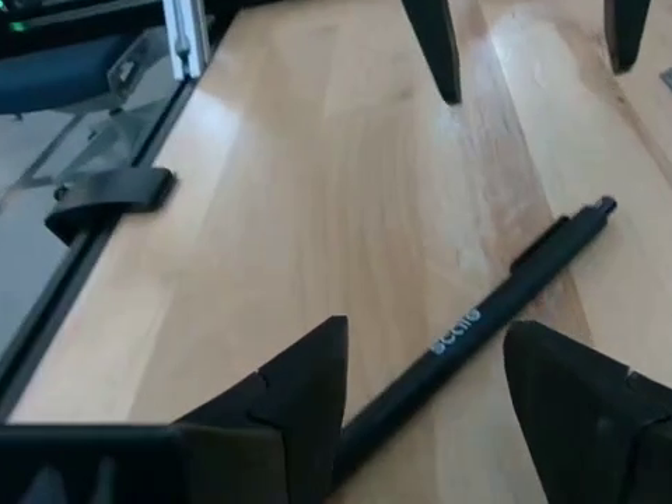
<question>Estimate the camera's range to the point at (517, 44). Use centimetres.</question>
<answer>About 23.4 cm.</answer>
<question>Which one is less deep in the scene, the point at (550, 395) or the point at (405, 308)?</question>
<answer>The point at (550, 395) is closest.</answer>
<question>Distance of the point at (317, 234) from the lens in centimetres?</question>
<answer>Estimated at 17.6 cm.</answer>
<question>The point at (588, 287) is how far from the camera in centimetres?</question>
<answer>Estimated at 13.0 cm.</answer>
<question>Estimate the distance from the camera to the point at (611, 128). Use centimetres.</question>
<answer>Somewhere near 17.3 cm.</answer>
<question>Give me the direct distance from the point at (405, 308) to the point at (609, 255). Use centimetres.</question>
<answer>Looks like 6.7 cm.</answer>
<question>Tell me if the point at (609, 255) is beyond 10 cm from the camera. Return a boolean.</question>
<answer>true</answer>
